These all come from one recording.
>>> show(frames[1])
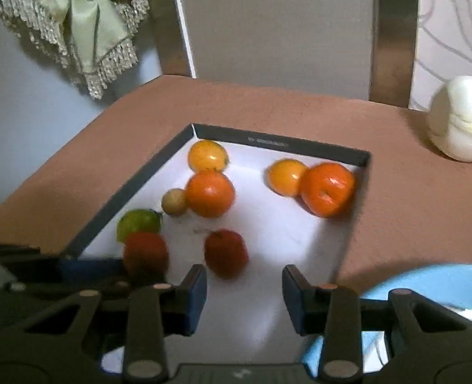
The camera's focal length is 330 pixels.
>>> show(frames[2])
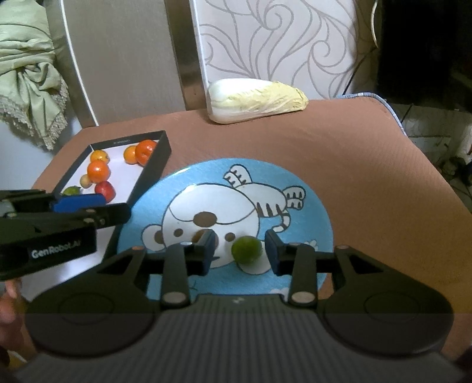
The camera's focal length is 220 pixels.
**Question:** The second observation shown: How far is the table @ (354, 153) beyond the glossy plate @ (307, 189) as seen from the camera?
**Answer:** The table @ (354, 153) sits 3.5 inches further back.

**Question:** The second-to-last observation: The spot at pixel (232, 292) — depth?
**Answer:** That's 8.6 inches.

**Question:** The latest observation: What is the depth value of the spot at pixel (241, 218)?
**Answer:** Close to 9.2 inches.

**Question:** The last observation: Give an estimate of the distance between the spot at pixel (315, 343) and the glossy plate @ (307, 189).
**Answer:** About 7.5 inches.

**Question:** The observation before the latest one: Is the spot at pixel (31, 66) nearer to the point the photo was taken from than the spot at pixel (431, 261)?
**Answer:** no

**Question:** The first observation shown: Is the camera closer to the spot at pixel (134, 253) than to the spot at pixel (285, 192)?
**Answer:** yes

